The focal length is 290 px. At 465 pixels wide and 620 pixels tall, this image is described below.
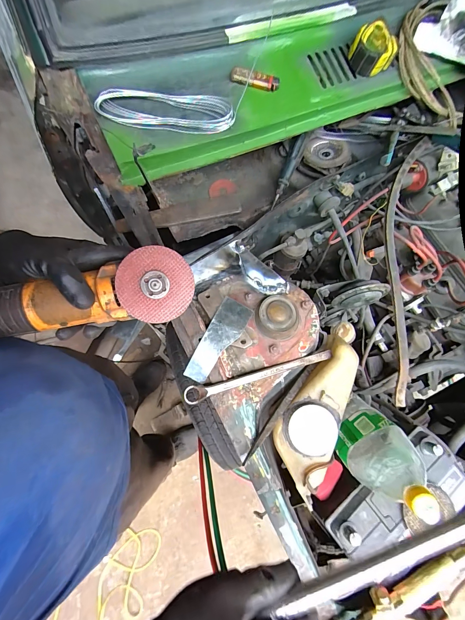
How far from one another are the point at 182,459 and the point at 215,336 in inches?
40.19

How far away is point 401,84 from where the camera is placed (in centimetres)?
50.8

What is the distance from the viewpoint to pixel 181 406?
1.290 meters

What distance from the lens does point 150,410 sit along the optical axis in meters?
1.302

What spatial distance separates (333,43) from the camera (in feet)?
1.622

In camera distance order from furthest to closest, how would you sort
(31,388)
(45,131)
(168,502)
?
(168,502), (45,131), (31,388)

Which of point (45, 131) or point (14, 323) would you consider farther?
point (45, 131)

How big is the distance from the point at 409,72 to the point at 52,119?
0.644m

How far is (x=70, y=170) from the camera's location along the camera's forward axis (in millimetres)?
647

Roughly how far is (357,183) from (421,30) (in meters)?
0.248

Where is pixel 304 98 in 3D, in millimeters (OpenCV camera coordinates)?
(121, -354, 481)

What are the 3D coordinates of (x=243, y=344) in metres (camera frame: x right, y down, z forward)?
(0.017, 0.054, 0.443)

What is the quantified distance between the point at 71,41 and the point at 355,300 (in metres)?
0.607

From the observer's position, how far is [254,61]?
1.538 ft

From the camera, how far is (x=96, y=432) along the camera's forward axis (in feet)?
1.072

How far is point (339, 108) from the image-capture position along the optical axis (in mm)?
494

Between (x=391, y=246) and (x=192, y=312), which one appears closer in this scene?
(x=192, y=312)

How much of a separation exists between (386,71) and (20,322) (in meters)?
0.675

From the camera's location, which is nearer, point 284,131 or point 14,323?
point 14,323

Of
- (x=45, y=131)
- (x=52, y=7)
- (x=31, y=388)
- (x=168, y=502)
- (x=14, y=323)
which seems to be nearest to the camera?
(x=31, y=388)

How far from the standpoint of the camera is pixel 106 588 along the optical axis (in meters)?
1.131

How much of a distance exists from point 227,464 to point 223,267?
606mm

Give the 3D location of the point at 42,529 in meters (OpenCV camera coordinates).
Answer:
(-0.158, 0.183, 0.239)
